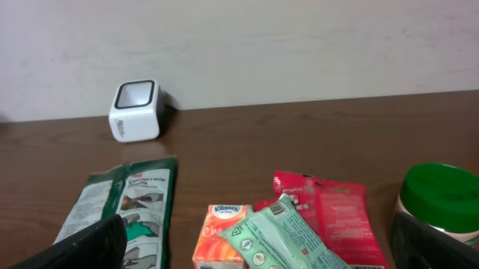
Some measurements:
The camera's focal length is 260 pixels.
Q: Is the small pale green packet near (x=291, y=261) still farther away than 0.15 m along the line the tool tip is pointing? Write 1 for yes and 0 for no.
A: 0
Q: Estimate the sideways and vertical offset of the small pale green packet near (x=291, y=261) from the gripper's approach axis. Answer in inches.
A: Shift 1.2 in right and 4.1 in down.
